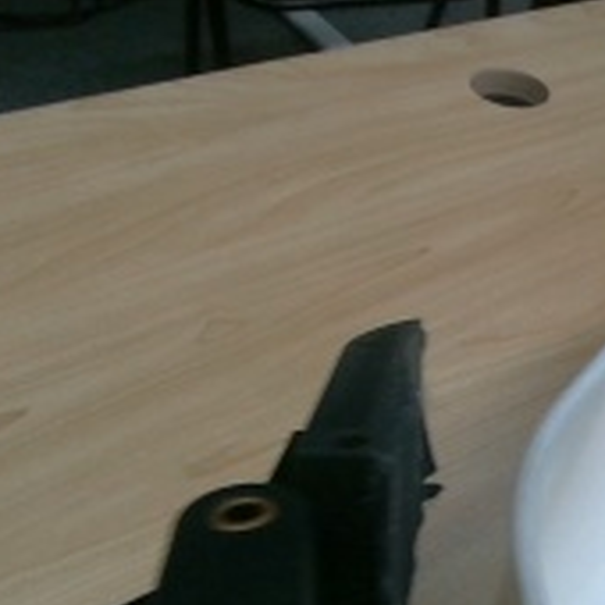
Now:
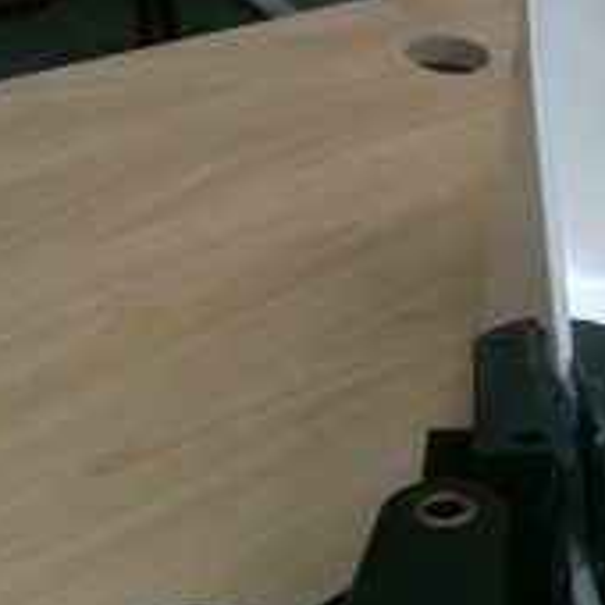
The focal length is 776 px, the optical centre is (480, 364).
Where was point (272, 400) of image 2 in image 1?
hidden
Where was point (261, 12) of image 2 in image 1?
[303, 33]
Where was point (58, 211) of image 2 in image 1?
[150, 223]
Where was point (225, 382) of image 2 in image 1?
[311, 393]
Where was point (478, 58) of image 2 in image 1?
[538, 93]
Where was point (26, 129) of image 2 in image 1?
[117, 144]
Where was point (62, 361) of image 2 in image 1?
[158, 366]
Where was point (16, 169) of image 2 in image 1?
[108, 181]
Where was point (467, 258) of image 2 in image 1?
[534, 285]
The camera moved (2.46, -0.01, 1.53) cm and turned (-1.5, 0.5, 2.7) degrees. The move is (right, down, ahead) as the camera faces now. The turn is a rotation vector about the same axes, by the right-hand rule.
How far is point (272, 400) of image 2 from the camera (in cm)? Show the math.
Match in image 1: hidden, so can't triangulate
Estimated depth ≈ 26.9 cm
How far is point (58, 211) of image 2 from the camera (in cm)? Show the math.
Match in image 1: (150, 223)
Lens distortion: small
Corrected for the turn = (150, 223) rotated by (1.5, -0.5, -2.7) degrees = (134, 217)
Parallax in x = 134 - 58 = 76 px
Pixels from centre = 134 - 480 = -346 px
Depth = (focal length × move right - pixels from centre × move ahead) / parallax = (776 × 2.46 - (-346) × 1.53) / 76 = (1908.96 - (-529.38)) / 76 = 2438.34 / 76 = 32.1 cm
